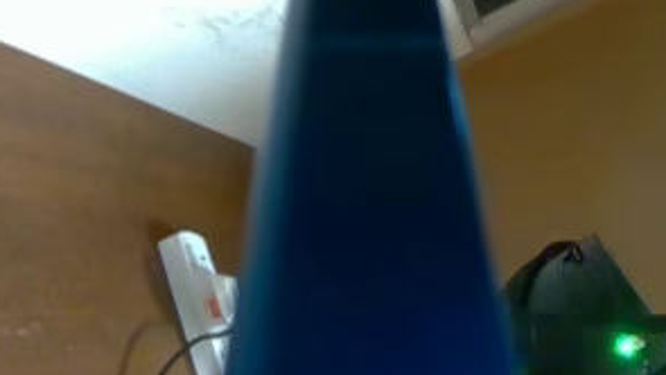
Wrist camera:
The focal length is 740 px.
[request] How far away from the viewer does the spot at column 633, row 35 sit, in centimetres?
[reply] 102.3 cm or so.
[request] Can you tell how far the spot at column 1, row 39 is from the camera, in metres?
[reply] It's about 0.621 m away.
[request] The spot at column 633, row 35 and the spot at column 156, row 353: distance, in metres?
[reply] Around 0.779 m, point to point.
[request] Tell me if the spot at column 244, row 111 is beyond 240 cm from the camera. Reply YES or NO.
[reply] NO.
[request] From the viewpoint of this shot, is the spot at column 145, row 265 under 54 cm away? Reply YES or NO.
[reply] NO.
